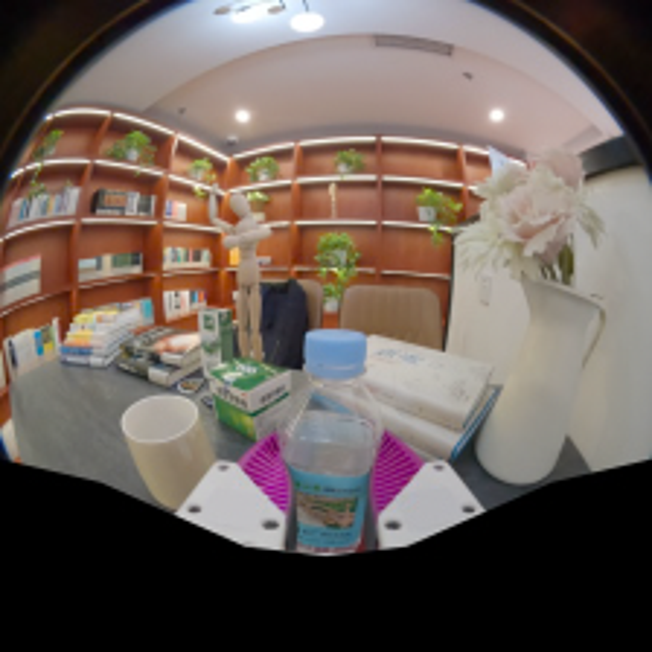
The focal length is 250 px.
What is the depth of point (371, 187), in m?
2.081
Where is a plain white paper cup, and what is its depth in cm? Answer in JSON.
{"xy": [170, 449], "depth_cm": 14.6}
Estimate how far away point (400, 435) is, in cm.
25.2
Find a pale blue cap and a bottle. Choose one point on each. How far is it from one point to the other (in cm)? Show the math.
Pale blue cap: at (333, 353), depth ≈ 9.8 cm
Bottle: at (330, 429), depth ≈ 9.4 cm
Difference in the image plane ≈ 3.0 cm
Depth difference = 9.8 - 9.4 = 0.4 cm
Total distance = √(difference in the image plane² + depth difference²) = √(3.0² + 0.4²) = 3.0 cm
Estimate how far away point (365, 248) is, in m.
2.217
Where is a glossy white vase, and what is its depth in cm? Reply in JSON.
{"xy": [522, 440], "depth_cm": 17.2}
